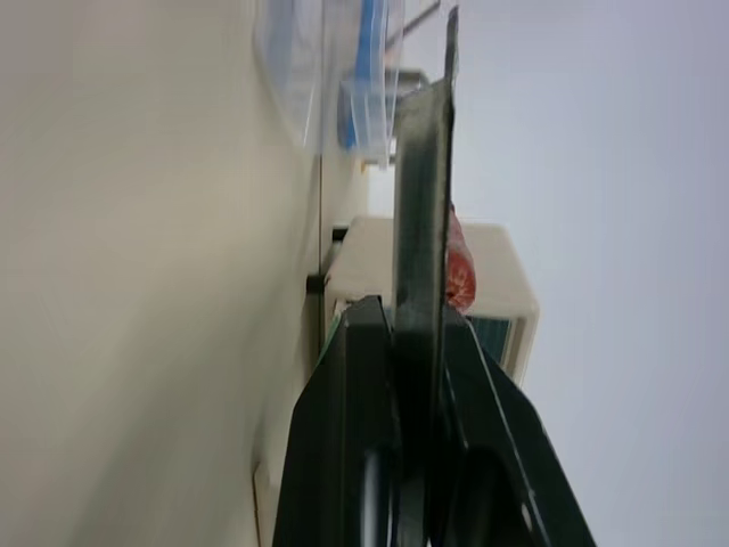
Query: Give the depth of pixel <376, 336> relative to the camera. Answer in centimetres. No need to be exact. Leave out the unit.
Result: 7
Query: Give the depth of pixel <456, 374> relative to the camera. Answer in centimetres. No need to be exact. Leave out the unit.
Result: 7
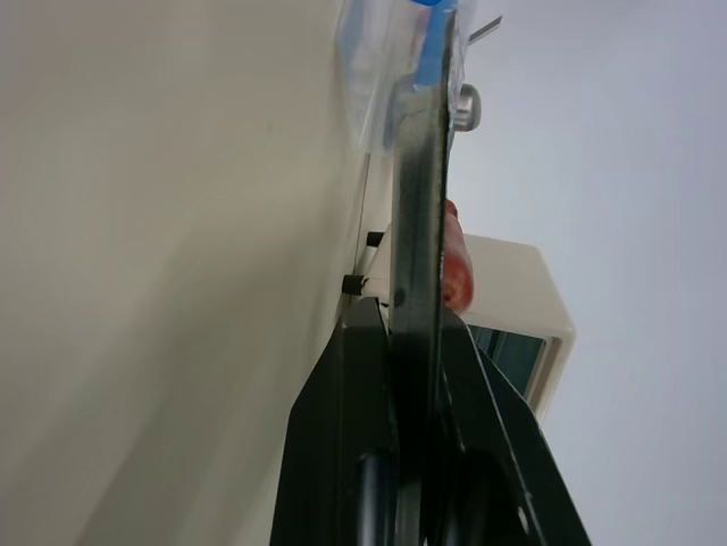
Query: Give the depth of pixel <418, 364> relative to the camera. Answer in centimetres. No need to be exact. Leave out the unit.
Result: 6
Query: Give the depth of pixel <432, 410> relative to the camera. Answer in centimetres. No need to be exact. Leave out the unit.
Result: 6
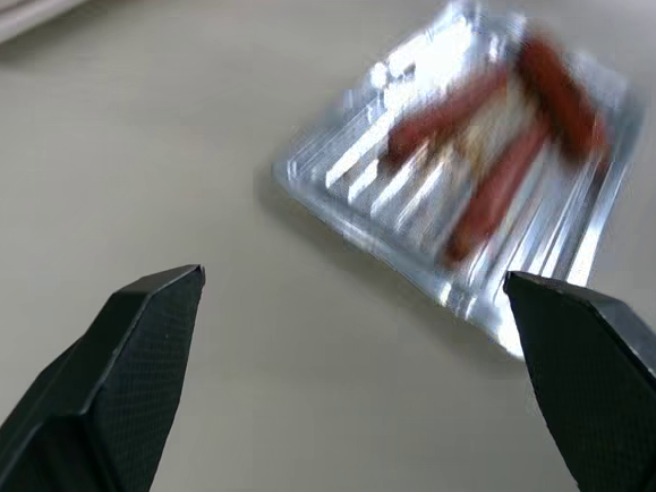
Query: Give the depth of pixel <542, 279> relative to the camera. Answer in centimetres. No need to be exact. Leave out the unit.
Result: 9
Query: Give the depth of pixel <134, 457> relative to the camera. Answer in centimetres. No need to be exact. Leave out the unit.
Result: 7
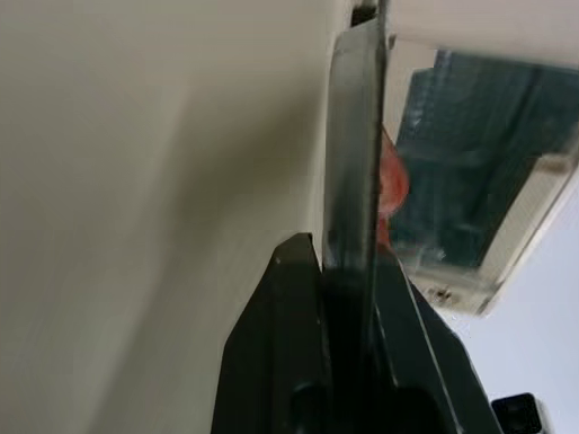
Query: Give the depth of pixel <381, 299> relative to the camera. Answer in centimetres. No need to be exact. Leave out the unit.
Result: 7
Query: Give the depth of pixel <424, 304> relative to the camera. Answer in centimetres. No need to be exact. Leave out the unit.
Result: 7
